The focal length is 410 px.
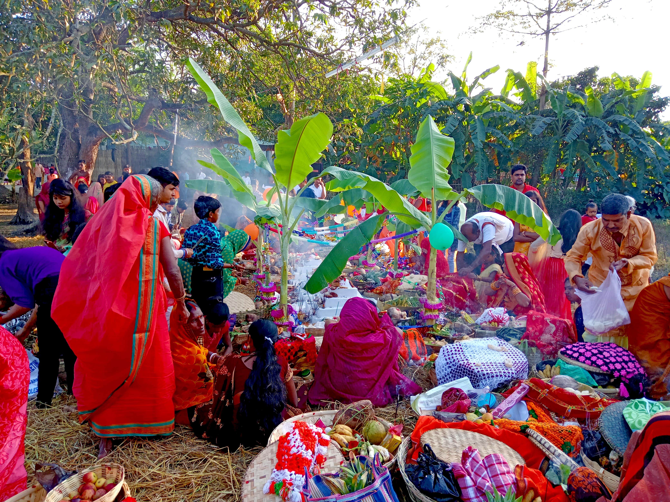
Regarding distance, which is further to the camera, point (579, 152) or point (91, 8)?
point (579, 152)

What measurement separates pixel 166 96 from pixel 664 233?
521 inches

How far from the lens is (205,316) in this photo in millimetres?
3668

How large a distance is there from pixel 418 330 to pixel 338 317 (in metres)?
1.04

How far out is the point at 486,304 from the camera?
5504mm

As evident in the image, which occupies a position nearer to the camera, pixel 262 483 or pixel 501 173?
pixel 262 483

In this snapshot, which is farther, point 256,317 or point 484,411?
point 256,317

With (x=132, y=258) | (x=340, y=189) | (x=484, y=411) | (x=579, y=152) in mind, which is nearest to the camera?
(x=132, y=258)

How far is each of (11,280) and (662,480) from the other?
13.5ft

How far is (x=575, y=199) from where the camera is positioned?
1164cm

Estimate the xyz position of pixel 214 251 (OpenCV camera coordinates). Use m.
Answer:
(-1.25, 0.01, 4.25)

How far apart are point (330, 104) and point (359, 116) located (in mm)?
4466

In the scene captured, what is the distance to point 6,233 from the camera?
11.3 metres

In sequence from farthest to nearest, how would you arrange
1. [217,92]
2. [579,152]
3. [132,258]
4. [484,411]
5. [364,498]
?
[579,152], [217,92], [484,411], [132,258], [364,498]

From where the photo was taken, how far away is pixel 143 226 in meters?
2.70

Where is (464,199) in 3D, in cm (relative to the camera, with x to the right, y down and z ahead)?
(387, -155, 1224)

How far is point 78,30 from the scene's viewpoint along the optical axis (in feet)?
19.9

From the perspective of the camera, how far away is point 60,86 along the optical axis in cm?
646

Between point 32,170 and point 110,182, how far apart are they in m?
6.62

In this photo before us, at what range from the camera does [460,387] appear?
3.51m

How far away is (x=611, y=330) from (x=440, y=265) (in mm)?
2454

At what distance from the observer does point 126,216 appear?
264cm

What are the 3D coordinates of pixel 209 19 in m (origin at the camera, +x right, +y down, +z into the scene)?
(-2.16, -3.99, 7.07)
